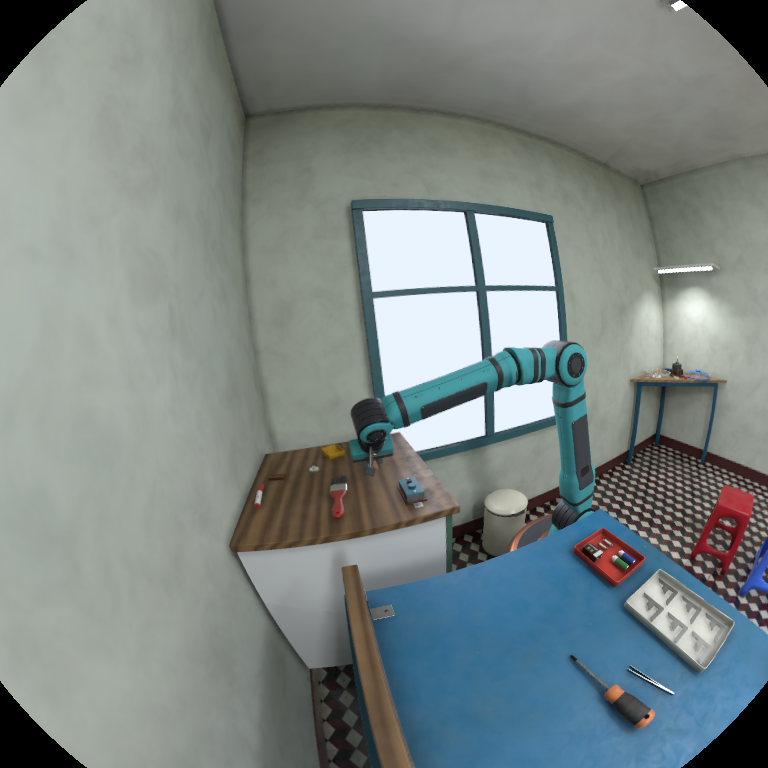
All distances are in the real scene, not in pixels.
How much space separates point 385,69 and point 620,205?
2.182m

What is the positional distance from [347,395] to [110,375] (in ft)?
3.699

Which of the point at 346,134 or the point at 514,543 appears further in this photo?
the point at 346,134

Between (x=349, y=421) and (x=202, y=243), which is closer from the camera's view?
(x=202, y=243)

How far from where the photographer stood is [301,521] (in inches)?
27.48

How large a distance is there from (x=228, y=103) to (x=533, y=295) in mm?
1883

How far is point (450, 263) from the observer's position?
54.55 inches

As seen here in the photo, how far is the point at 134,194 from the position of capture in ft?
1.046

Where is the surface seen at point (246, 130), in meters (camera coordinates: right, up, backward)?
(-0.745, 1.374, -1.037)

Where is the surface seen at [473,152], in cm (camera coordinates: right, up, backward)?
(53.5, 138.4, -130.9)

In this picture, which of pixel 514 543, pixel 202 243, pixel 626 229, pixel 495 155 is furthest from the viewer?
pixel 626 229

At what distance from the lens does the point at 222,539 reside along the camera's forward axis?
1.875 ft

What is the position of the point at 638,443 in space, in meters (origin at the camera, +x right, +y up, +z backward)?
(2.495, -0.583, -2.063)

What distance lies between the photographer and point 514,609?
39.7 cm

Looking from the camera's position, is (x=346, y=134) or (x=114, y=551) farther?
(x=346, y=134)

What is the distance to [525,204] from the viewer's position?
1428 millimetres

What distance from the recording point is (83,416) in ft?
0.760

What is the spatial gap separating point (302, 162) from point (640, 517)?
2998 mm

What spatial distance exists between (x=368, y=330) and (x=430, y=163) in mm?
1021

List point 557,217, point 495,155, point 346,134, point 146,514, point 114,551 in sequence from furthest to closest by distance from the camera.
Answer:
point 557,217, point 495,155, point 346,134, point 146,514, point 114,551

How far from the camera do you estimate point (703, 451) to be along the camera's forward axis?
1482 millimetres

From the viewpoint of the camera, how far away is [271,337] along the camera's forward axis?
1.282m

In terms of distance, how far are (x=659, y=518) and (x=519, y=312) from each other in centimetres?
176.9
